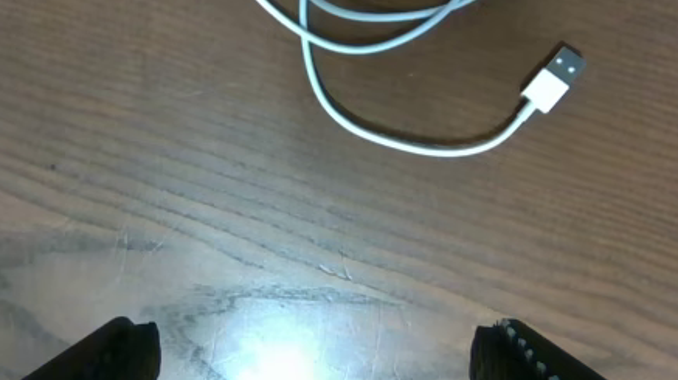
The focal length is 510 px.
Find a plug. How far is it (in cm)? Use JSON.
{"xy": [546, 90], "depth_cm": 20.8}
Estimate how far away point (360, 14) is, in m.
0.20
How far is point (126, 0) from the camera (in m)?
0.21
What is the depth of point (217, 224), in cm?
22.0
